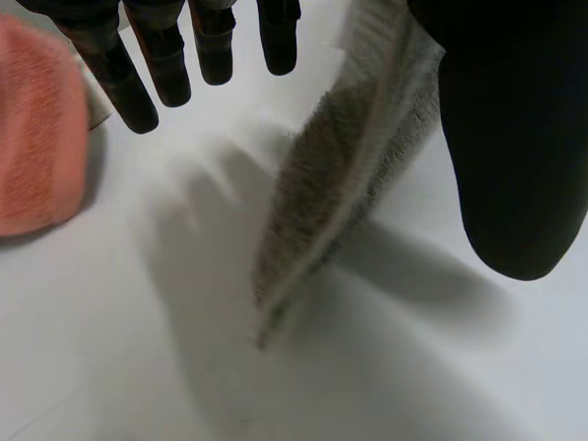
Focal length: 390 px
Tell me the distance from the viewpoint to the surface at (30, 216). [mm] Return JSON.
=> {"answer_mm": 209}
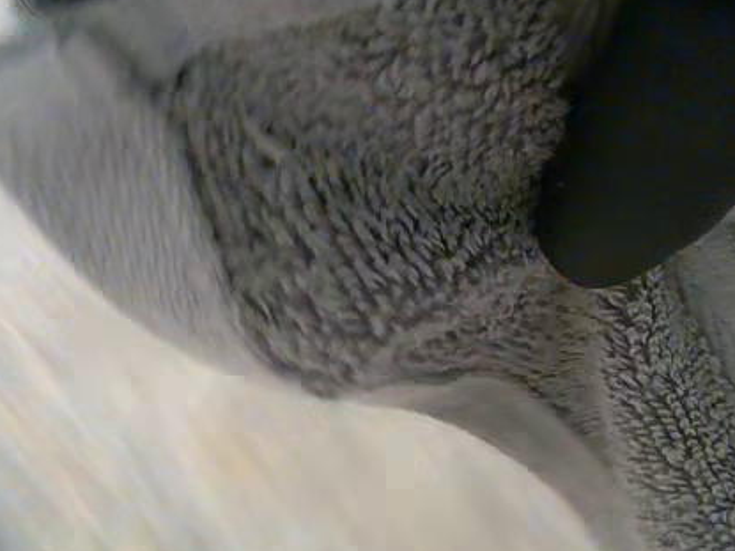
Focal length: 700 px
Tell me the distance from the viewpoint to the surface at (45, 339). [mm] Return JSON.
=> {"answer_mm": 492}
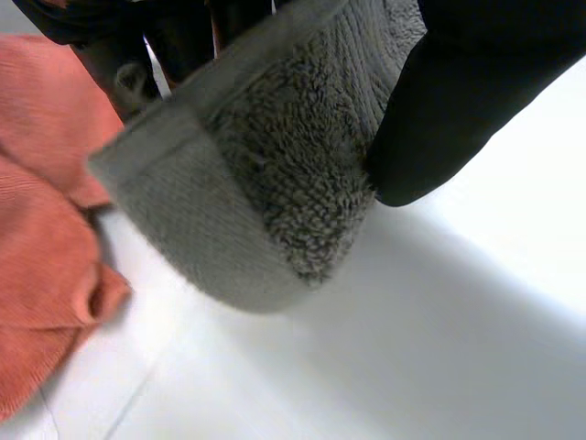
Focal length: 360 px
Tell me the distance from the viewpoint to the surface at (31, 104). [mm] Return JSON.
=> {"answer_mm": 252}
